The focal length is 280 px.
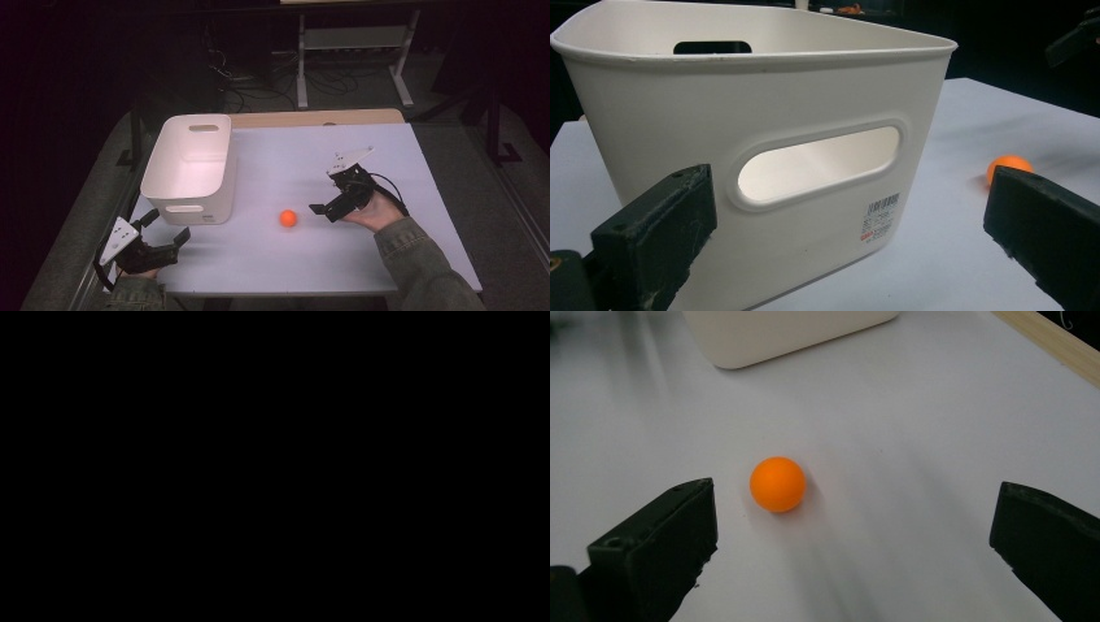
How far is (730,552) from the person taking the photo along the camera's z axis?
0.200 meters

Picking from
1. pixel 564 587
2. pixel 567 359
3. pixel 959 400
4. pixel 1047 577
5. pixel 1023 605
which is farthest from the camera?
pixel 567 359

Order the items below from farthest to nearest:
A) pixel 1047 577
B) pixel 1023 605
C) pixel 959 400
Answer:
pixel 959 400, pixel 1023 605, pixel 1047 577

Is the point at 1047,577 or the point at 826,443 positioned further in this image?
the point at 826,443

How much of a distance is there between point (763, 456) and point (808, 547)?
8.7cm

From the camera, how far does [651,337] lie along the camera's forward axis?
0.319 metres

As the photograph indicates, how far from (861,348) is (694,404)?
7.30 inches

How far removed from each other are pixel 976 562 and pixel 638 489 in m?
0.261

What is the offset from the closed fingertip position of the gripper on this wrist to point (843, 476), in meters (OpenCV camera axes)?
(0.007, 0.002, 0.118)

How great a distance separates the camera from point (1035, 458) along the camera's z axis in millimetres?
241

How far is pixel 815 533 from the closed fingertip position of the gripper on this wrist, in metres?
0.105

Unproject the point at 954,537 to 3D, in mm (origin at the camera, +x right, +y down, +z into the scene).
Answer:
(95, 52, 205)

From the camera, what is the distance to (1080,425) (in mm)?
260

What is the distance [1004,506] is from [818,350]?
0.277m

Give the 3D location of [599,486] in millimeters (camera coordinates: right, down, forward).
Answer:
(-181, 16, 225)

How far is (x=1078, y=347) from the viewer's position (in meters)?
0.359

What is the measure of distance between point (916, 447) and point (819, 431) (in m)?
0.087

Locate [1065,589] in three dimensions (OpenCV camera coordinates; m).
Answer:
(0.056, 0.029, 0.066)

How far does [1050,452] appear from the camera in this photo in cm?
24.4

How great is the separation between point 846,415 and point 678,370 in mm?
183

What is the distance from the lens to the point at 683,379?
0.939 ft

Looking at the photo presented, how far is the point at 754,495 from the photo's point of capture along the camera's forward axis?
7.73 inches

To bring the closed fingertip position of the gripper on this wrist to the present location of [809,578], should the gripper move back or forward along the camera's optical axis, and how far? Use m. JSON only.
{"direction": "forward", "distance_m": 0.078}

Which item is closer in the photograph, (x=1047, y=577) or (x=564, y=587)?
(x=564, y=587)

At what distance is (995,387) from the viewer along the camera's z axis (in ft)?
0.935

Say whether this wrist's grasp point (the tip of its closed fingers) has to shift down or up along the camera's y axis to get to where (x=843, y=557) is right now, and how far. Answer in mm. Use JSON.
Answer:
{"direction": "down", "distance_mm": 58}
